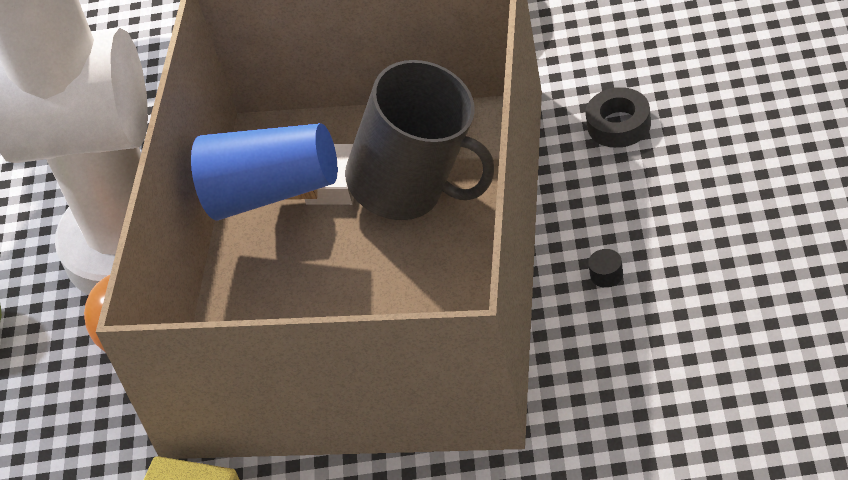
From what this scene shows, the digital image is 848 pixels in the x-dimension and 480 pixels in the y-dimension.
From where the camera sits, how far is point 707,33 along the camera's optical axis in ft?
5.278

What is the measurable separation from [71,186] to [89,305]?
0.102 meters

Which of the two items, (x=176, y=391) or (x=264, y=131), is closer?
(x=176, y=391)

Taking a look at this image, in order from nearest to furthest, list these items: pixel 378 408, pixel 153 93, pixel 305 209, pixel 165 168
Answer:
1. pixel 378 408
2. pixel 165 168
3. pixel 305 209
4. pixel 153 93

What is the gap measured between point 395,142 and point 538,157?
6.87 inches

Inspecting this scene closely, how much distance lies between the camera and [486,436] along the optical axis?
1326 mm

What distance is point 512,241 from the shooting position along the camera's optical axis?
1322mm

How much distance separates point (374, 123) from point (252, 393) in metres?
0.262

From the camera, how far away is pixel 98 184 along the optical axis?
1434 mm

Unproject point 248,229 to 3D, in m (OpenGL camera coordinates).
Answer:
(-0.159, 0.009, -1.537)

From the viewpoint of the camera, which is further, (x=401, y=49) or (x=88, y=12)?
(x=88, y=12)

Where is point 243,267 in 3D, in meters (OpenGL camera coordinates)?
(-0.160, -0.024, -1.508)

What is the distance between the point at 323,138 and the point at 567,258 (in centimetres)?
23.2

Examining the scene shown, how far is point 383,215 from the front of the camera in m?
1.493

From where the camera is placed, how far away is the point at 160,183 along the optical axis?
140.7 centimetres

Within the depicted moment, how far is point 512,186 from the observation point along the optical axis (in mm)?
1339

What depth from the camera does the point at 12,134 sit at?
4.501ft
